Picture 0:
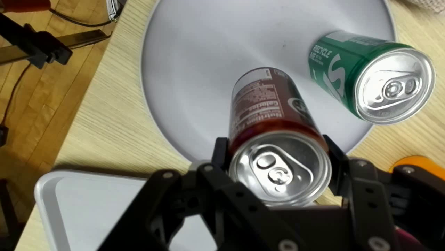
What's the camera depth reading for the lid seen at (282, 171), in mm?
around 138 millimeters
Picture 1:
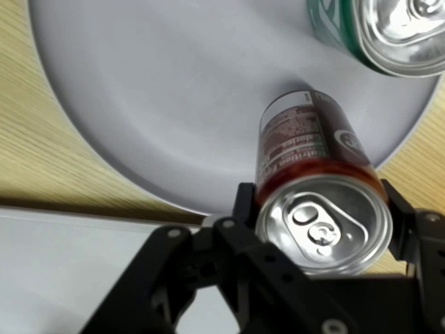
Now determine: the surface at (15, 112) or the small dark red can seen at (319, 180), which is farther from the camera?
the surface at (15, 112)
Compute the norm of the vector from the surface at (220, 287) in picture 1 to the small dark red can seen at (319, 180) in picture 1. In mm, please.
around 54 millimeters
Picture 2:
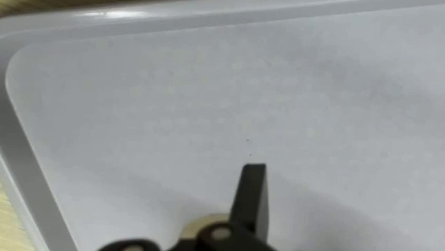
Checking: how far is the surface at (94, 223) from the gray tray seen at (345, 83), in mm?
around 211 millimeters
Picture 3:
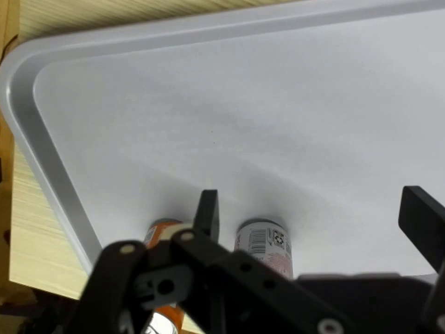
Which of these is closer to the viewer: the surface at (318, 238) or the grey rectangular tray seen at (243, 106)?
the grey rectangular tray seen at (243, 106)
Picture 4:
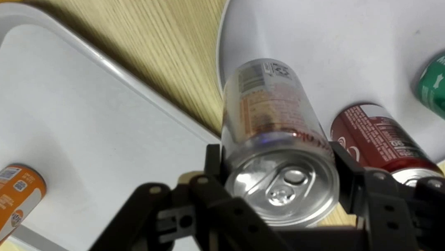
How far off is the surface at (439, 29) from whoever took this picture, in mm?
around 256 millimeters
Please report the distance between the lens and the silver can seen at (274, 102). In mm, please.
around 158 millimeters
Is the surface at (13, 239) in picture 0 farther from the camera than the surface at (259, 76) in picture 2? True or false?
true
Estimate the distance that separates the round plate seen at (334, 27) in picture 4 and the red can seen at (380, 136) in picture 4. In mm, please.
around 99 millimeters
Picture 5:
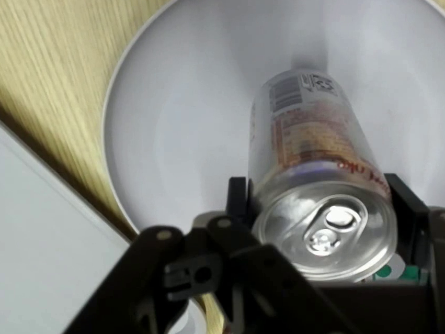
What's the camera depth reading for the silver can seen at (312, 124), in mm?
around 155 millimeters
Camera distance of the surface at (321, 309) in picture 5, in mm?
around 78 millimeters
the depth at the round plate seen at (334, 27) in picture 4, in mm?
around 263 millimeters
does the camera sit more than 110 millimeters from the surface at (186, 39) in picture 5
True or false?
true
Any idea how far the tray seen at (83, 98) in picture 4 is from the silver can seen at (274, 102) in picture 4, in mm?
around 231 millimeters
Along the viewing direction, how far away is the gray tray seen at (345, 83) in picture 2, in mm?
around 277 millimeters
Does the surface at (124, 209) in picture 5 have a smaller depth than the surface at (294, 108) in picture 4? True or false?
false
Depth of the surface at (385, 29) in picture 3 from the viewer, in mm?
around 234 millimeters
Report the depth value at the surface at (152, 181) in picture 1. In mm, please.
around 278 millimeters
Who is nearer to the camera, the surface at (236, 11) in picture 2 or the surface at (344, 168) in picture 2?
the surface at (236, 11) in picture 2
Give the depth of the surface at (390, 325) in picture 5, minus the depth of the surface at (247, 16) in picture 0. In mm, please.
-168 millimeters
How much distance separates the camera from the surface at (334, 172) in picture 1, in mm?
around 127 millimeters
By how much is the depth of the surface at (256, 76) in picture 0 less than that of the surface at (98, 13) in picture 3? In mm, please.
72 millimeters
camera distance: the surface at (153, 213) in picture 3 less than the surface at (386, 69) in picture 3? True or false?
false
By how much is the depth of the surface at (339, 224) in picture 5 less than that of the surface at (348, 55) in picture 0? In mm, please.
56 millimeters
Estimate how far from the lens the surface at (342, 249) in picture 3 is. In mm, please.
around 341 millimeters
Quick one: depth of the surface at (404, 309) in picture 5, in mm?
around 88 millimeters
